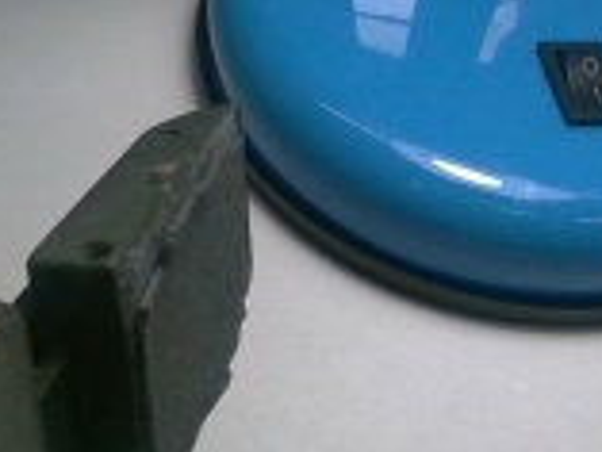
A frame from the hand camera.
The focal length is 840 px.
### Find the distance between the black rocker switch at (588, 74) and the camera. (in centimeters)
15cm

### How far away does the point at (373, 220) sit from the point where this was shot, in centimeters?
15cm

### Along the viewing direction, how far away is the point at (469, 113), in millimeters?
148mm

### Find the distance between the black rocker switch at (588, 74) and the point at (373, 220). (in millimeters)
50mm

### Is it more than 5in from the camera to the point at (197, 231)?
nope

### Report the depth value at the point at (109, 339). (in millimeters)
72mm

